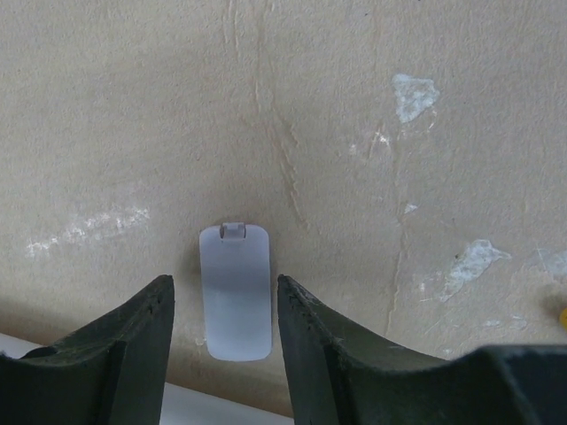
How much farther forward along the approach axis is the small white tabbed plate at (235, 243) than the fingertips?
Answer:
Around 1.6 centimetres
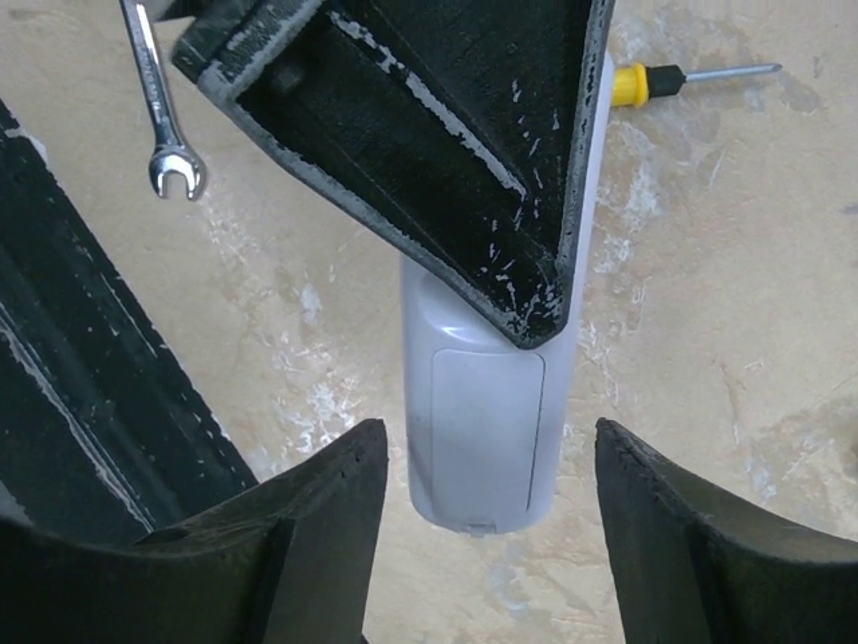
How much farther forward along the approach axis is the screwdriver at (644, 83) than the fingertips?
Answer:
Around 17.7 centimetres
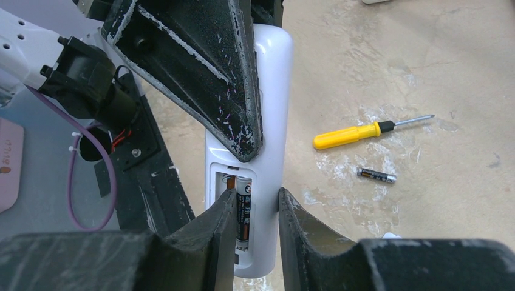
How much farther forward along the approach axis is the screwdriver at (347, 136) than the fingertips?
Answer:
Around 15.2 centimetres
